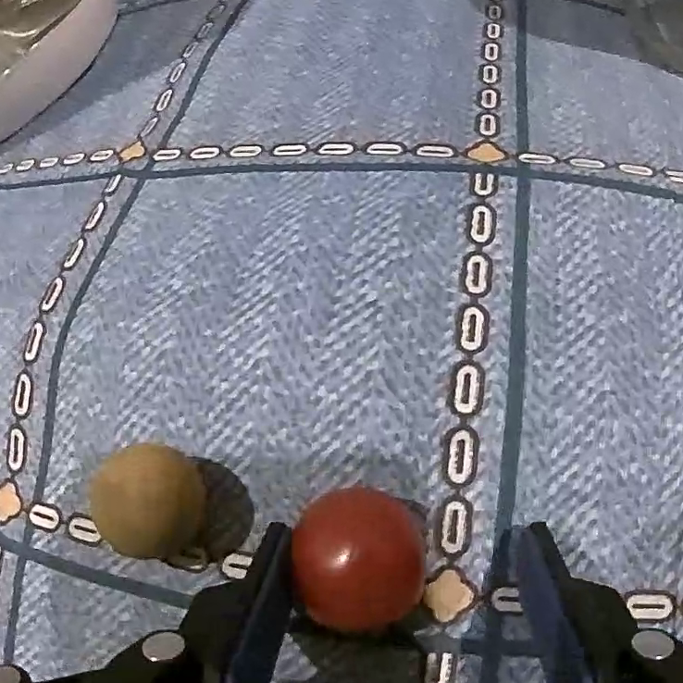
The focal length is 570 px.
**When pixel columns are numbered from the left, which object has the smaller column index, the red fruit at x=356, y=569 or the tan fruit at x=148, y=499?
Options: the red fruit | the tan fruit**
the tan fruit

**Would swinging the camera left bring the tan fruit at x=148, y=499 closer to the middle of the image?
Options: yes | no**
yes

